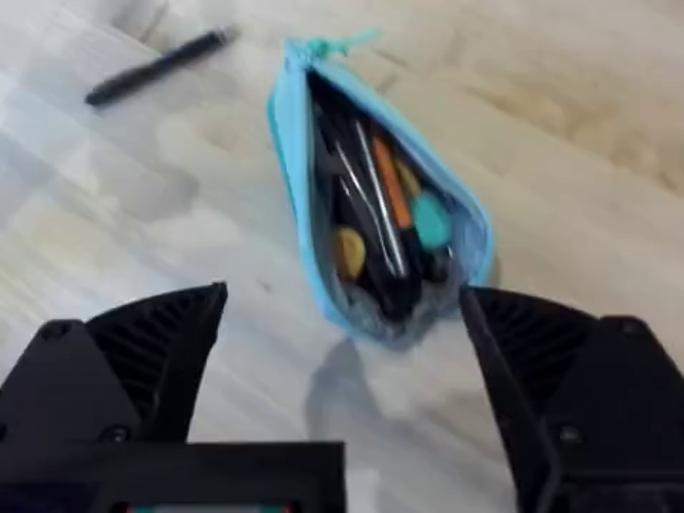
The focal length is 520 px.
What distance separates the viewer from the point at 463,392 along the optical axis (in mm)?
358

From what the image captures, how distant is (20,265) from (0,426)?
14.89 inches

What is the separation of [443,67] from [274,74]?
0.14m

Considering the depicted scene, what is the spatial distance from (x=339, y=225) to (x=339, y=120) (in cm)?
7.8

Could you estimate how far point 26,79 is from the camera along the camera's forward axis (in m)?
0.48

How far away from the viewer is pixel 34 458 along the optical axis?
0.345ft

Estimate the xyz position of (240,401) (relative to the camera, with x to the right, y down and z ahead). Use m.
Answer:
(-0.075, 0.106, 0.382)

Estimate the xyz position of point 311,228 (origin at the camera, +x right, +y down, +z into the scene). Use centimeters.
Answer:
(-1.8, -1.6, 30.3)

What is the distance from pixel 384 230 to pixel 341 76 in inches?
4.08

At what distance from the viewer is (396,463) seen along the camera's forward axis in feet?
1.17

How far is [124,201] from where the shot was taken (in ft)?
1.42

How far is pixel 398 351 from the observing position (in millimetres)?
371

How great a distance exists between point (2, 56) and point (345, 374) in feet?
1.45

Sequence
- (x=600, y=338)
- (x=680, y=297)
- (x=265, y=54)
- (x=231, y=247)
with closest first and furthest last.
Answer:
(x=600, y=338)
(x=680, y=297)
(x=231, y=247)
(x=265, y=54)

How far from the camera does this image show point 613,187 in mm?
371

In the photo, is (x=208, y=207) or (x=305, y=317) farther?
(x=208, y=207)

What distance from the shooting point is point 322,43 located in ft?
1.08

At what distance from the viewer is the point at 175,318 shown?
161mm

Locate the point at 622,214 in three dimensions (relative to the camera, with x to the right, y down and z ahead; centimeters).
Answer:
(19.6, -3.0, 36.6)

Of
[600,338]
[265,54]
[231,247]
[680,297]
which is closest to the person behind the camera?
[600,338]

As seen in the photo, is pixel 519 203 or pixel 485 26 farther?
pixel 485 26

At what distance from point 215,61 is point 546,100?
0.902ft
